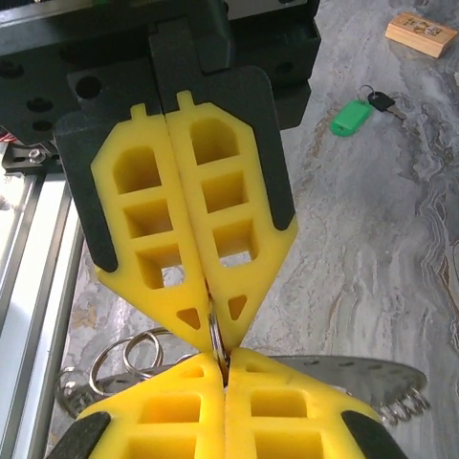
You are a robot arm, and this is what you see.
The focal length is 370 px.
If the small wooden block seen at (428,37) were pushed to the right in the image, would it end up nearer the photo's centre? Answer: no
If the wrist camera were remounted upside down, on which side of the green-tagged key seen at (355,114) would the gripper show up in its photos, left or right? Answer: right
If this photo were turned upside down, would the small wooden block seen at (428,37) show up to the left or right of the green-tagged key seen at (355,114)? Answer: left
